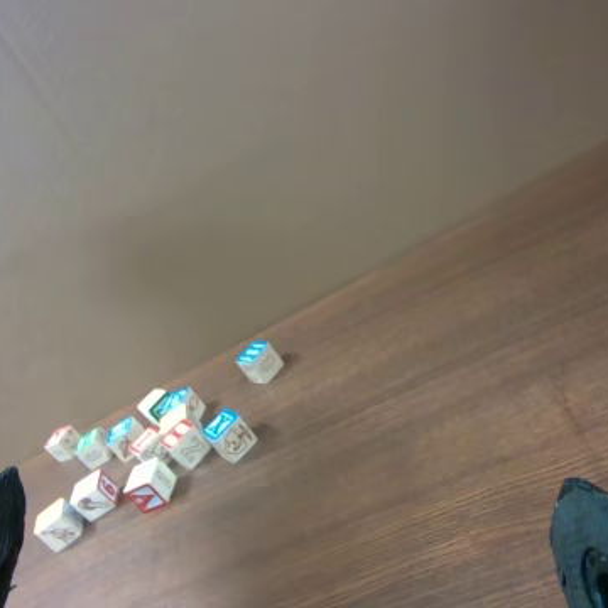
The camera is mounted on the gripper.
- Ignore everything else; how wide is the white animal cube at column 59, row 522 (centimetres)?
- 3.8 centimetres
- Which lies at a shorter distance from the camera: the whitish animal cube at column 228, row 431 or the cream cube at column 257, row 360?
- the whitish animal cube
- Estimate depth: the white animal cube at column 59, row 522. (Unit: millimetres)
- 505 millimetres
